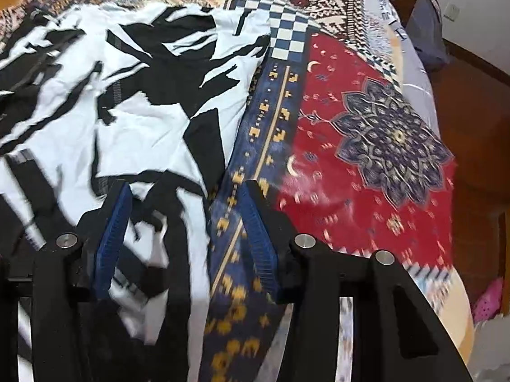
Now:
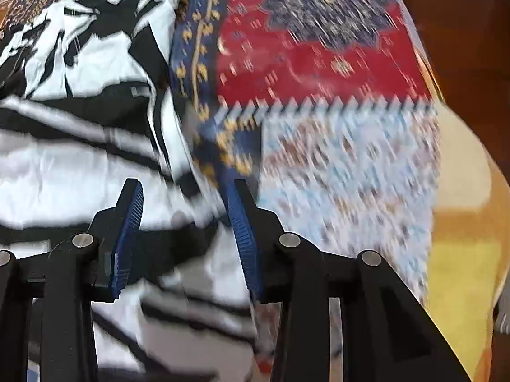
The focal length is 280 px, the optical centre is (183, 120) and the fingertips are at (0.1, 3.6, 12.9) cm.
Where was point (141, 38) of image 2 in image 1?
[204, 126]
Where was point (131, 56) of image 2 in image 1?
[185, 144]
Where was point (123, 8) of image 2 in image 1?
[183, 66]
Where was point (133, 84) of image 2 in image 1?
[182, 182]
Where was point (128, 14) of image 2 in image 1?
[189, 79]
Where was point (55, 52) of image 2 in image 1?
[85, 87]
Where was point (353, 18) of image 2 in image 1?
[413, 167]
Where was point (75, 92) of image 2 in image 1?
[104, 161]
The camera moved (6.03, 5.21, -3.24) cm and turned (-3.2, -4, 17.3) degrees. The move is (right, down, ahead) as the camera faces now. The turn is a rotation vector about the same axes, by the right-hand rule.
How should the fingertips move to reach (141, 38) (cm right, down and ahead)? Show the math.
Same point in image 1: (204, 126)
Lens distortion: small
Corrected for the turn = (204, 126) rotated by (3.2, 4, -17.3) degrees = (222, 101)
Disparity in x = 222 - 141 = 81 px
Pixels from centre = 222 - 183 = 39 px
Depth = (focal length × move right - pixels from centre × move ahead) / disparity = (280 × 6.03 - 39 × (-3.24)) / 81 = (1688.4 - (-126.36)) / 81 = 1814.76 / 81 = 22.4 cm
Right of the camera ≈ -3.5 cm
Down from the camera ≈ -6.9 cm
Offset = (right, down, depth) - fingertips = (-3.5, -6.9, 22.4) - (0.1, 3.6, 12.9) = (-3.6, -10.5, 9.5) cm
Would the fingertips close on that exact spot? no
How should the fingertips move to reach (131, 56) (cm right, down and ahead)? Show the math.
Same point in image 1: (185, 144)
Lens distortion: small
Corrected for the turn = (185, 144) rotated by (3.2, 4, -17.3) degrees = (209, 124)
Disparity in x = 209 - 131 = 78 px
Pixels from centre = 209 - 183 = 26 px
Depth = (focal length × move right - pixels from centre × move ahead) / disparity = (280 × 6.03 - 26 × (-3.24)) / 78 = (1688.4 - (-84.24)) / 78 = 1772.64 / 78 = 22.7 cm
Right of the camera ≈ -4.4 cm
Down from the camera ≈ -5.4 cm
Offset = (right, down, depth) - fingertips = (-4.4, -5.4, 22.7) - (0.1, 3.6, 12.9) = (-4.5, -9.0, 9.8) cm
Would the fingertips close on that exact spot? no
